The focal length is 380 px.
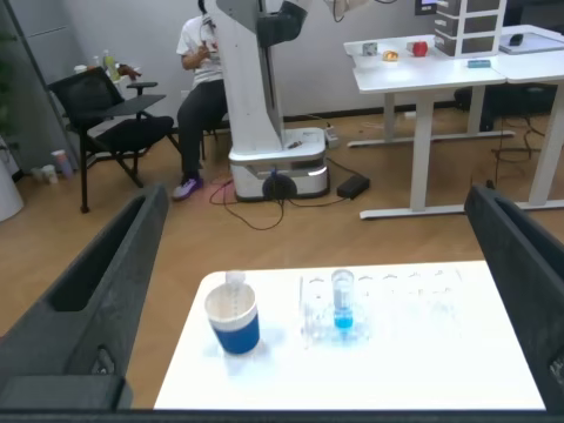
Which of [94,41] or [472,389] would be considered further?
[94,41]

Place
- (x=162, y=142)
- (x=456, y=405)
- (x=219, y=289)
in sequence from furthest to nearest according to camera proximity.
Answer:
(x=162, y=142)
(x=219, y=289)
(x=456, y=405)

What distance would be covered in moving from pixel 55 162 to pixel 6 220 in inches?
25.74

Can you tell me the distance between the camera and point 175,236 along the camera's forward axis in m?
2.108

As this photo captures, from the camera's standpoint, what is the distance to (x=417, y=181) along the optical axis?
1888 millimetres

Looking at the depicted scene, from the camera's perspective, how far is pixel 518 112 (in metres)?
2.963

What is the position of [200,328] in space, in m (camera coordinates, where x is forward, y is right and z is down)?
(0.616, -0.132, 0.189)

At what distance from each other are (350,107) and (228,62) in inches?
68.70

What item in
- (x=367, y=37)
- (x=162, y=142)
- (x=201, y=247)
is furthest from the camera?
(x=162, y=142)

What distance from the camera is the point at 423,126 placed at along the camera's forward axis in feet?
5.686

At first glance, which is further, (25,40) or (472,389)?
(25,40)

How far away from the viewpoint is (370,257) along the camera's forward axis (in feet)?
5.793

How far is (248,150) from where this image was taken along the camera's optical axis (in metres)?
2.230

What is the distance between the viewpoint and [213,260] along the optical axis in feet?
6.211

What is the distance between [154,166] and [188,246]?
1.211 meters

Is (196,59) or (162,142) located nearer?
(196,59)

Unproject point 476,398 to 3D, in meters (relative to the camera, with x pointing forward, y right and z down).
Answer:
(0.466, 0.242, 0.233)

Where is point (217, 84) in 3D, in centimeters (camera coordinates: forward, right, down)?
(254.4, -42.7, -85.4)

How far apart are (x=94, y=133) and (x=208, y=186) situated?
113.5cm

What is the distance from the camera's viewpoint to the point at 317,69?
326.6cm

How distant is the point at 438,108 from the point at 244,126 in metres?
2.000

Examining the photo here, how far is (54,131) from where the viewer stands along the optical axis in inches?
113.64

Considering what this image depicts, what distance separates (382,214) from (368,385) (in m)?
1.578
